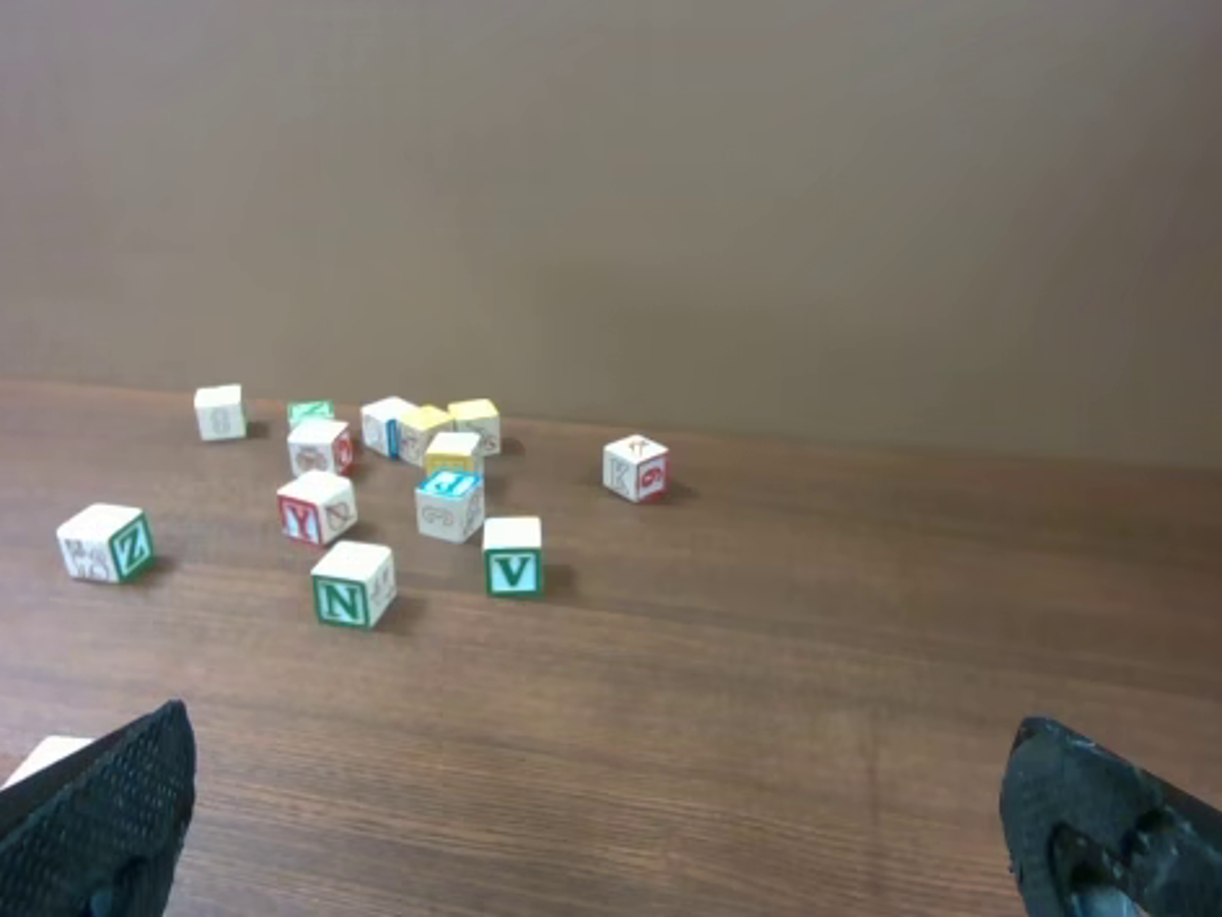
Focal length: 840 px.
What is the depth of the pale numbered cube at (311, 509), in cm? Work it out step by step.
Physical size ≈ 4.1 cm
Endpoints: (280, 509), (355, 509)
Size in the image = 355 - 280 = 75 px
Depth = focal length * physical size / size in the image = 840 * 4.1 / 75 = 45.9 cm
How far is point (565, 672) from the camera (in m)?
0.388
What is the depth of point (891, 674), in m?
0.390
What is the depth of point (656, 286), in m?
0.599
